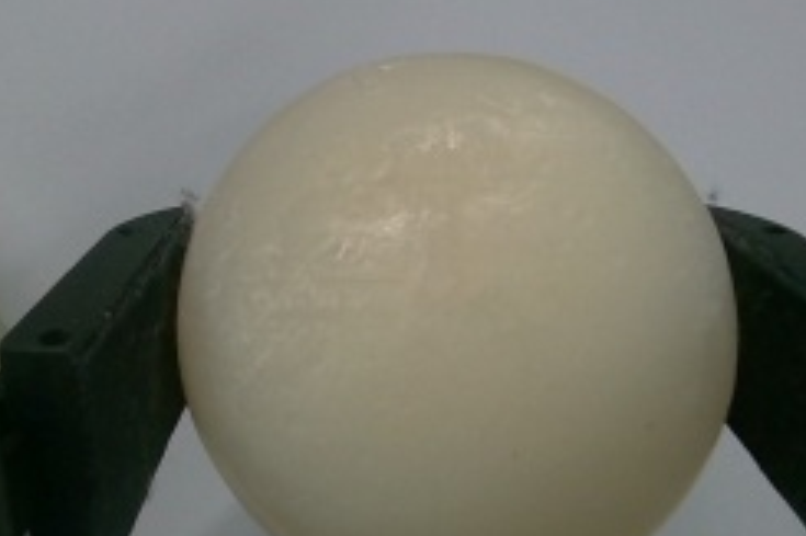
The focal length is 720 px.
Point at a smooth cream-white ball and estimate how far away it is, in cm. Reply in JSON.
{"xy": [458, 333], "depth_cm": 7.1}
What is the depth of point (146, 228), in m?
0.090
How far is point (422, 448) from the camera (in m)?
0.070
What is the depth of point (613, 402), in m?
0.071
